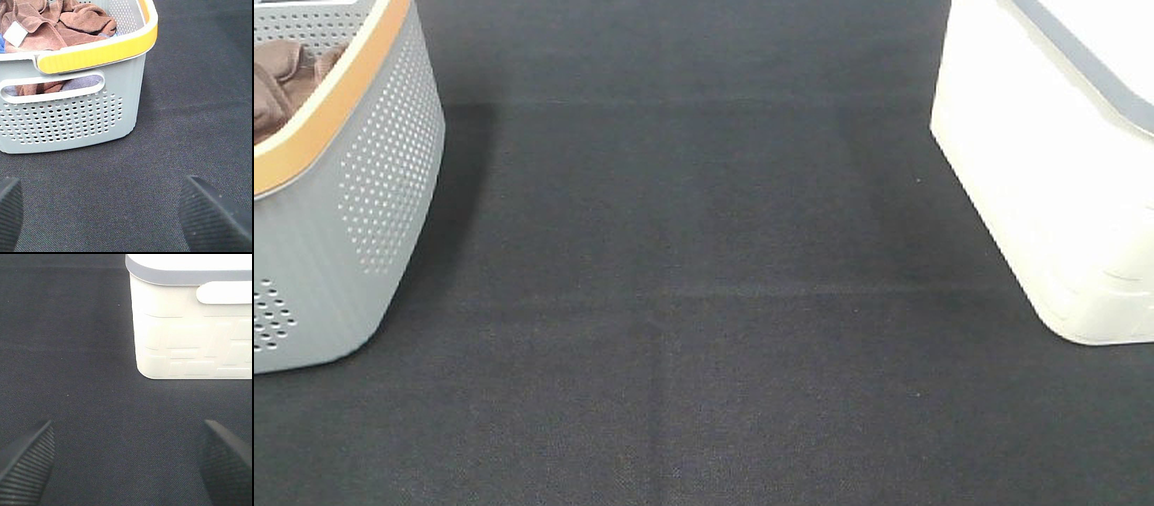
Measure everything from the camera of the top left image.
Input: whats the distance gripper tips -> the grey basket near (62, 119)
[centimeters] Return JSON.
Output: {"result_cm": 26.4}
